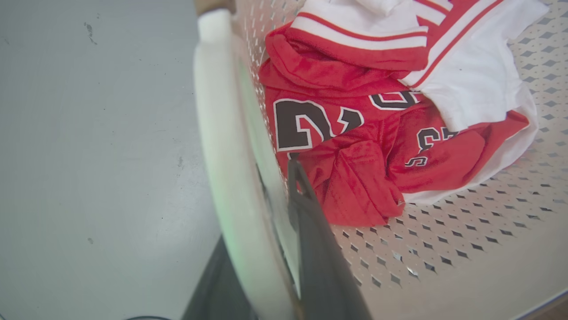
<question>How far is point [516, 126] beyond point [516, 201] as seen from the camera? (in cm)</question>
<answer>2.8 centimeters</answer>
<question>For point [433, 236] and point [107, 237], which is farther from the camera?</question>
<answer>point [107, 237]</answer>
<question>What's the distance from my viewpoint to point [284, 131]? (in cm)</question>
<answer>20.8 centimeters</answer>
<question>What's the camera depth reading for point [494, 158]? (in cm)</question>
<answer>20.7 centimeters</answer>
